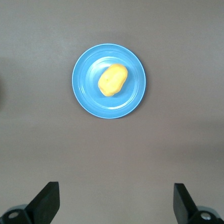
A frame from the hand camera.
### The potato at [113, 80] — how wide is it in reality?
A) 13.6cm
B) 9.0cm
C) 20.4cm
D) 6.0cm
D) 6.0cm

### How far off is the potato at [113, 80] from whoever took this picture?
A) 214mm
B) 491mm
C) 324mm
B) 491mm

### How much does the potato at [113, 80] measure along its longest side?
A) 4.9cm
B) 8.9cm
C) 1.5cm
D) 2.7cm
B) 8.9cm

